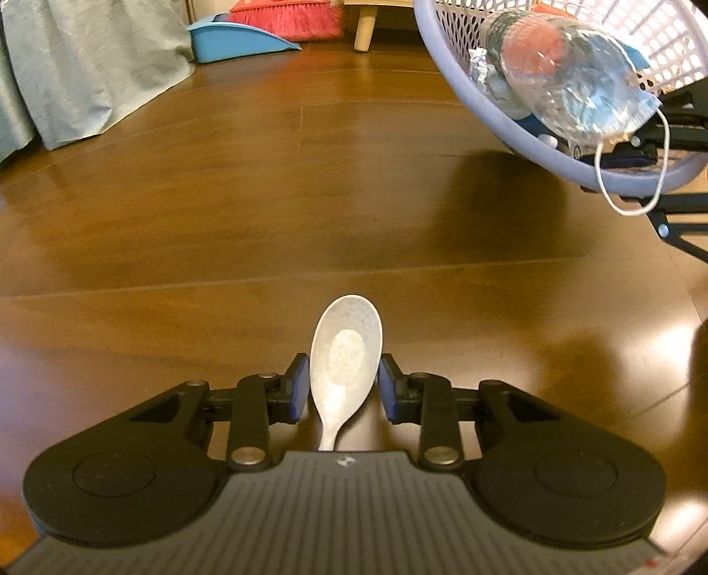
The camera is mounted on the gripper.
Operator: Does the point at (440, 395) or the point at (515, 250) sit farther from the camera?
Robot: point at (515, 250)
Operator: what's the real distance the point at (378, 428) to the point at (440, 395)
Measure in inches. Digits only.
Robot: 3.2
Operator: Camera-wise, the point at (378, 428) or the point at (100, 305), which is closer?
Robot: point at (378, 428)
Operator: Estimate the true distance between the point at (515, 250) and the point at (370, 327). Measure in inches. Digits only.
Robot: 5.6
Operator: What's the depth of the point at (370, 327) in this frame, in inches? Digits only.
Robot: 6.4
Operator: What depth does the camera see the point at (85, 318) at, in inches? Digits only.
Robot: 7.7
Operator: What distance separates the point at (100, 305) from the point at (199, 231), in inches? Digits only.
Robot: 4.0
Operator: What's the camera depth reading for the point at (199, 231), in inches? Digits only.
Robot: 9.6
